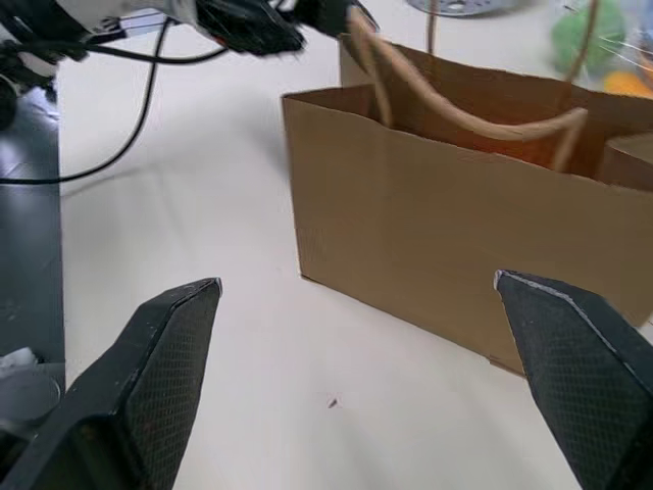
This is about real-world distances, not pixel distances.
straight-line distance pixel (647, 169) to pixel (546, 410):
13 cm
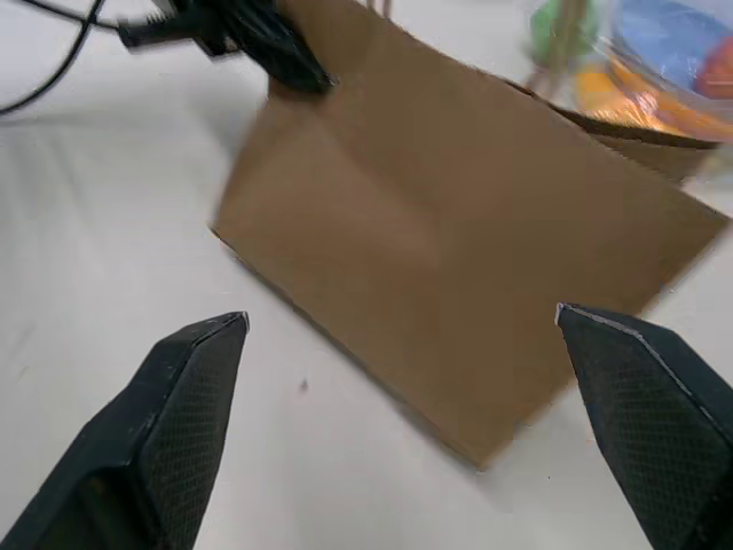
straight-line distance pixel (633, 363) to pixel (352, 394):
18 cm
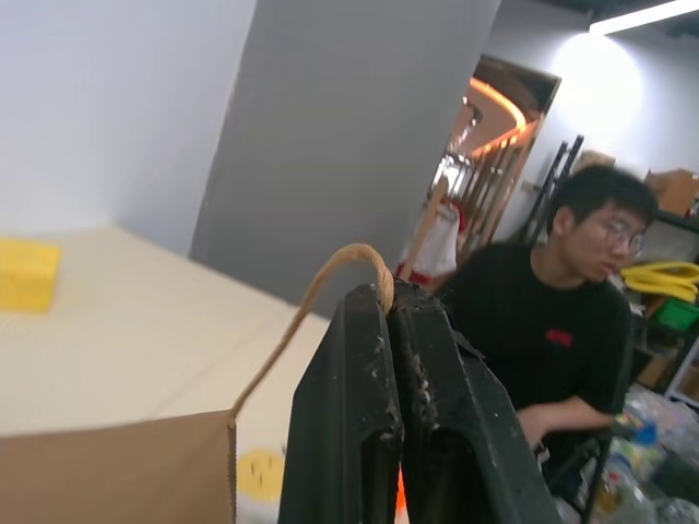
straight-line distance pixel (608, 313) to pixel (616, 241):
16 cm
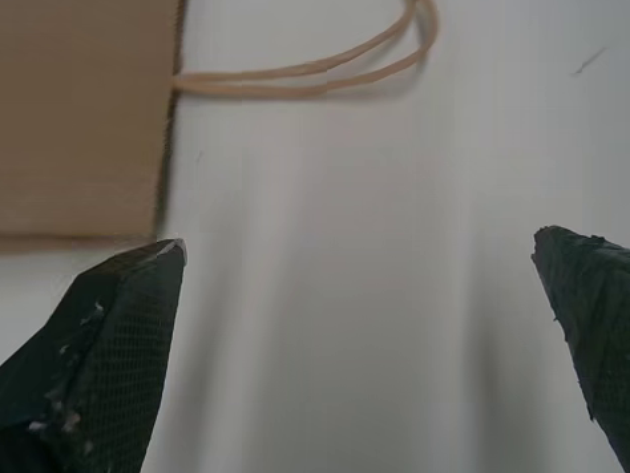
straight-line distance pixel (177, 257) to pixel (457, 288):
10 cm
